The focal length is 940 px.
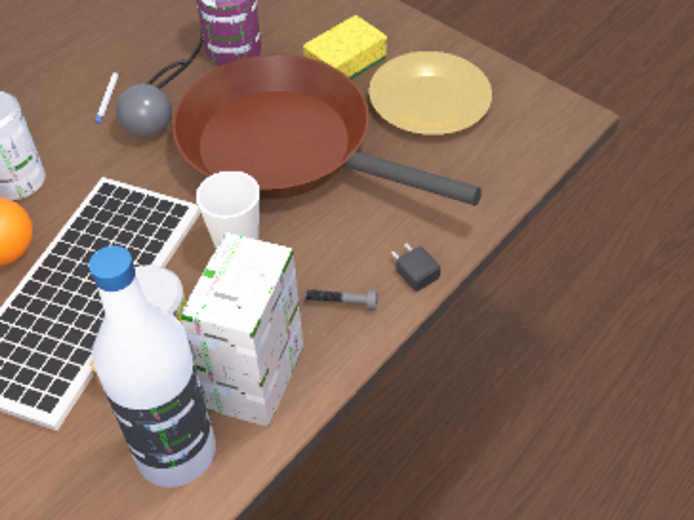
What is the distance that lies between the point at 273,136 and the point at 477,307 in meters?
0.878

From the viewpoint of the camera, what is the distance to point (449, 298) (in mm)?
1054

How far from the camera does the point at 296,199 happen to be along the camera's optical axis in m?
1.140

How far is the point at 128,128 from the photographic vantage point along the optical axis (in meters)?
1.174

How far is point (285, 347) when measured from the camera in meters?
0.939

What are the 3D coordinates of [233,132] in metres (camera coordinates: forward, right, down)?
(1.206, -0.144, -0.163)

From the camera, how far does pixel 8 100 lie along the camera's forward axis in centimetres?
107.8

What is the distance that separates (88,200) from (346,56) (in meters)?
0.377

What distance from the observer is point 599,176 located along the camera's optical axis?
2172 millimetres

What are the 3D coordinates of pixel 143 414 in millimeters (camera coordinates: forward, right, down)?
(811, -167, 127)

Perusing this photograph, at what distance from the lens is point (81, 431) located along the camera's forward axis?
963 mm

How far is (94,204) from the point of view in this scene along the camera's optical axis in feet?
3.676

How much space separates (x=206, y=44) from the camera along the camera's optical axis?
50.07 inches

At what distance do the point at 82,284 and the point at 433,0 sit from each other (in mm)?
1796

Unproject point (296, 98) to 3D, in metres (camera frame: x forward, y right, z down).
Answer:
(1.243, -0.067, -0.215)

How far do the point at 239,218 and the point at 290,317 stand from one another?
0.141 metres
